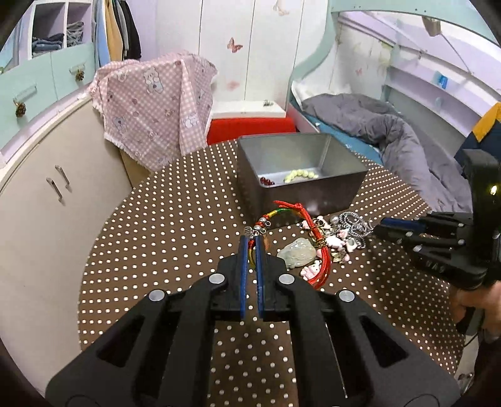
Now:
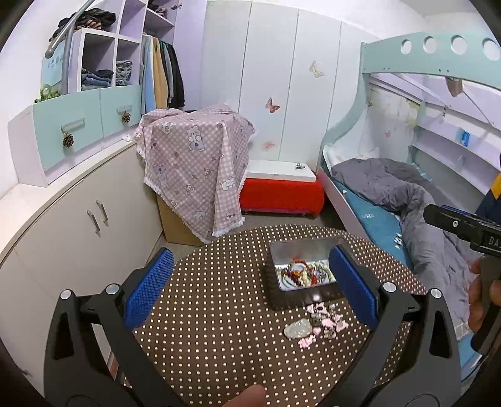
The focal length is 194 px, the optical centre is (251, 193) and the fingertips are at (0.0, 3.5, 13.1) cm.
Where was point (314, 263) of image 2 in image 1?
[301, 171]
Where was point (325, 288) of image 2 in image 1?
[322, 189]
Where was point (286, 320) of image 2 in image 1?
[277, 243]
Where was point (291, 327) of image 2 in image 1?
[287, 252]
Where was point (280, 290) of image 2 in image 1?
[262, 188]
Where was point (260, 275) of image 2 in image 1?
[233, 189]
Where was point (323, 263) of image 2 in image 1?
[310, 171]
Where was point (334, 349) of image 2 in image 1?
[351, 278]
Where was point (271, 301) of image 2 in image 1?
[252, 213]
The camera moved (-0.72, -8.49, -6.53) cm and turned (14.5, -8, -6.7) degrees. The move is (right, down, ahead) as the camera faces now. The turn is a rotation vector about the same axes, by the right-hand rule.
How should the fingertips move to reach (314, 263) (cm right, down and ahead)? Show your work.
In image 1: (301, 171)
Lens distortion: too large to triangulate
Depth by eye: about 33.5 cm
Right of the camera: about 12.0 cm
Down from the camera: about 13.2 cm
Offset = (right, down, depth) - fingertips = (12.0, 13.2, 33.5) - (0.0, 3.5, 13.1) = (12.0, 9.7, 20.4) cm
Between the fingers? no
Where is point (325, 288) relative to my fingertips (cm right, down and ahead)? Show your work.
In image 1: (322, 189)
Lens distortion: too large to triangulate
Depth by eye: about 23.9 cm
Right of the camera: about 10.5 cm
Down from the camera: about 13.5 cm
Offset = (right, down, depth) - fingertips = (10.5, 13.5, 23.9) - (0.0, 3.5, 13.1) = (10.5, 10.0, 10.8) cm
Between the fingers? no
